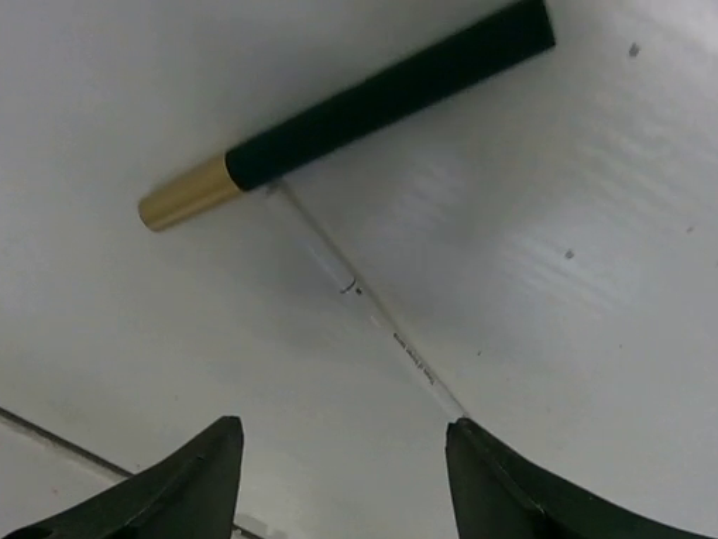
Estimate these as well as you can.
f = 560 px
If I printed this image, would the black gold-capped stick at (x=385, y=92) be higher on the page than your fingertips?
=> yes
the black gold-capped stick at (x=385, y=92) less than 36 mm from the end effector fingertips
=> no
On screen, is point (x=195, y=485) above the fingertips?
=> no
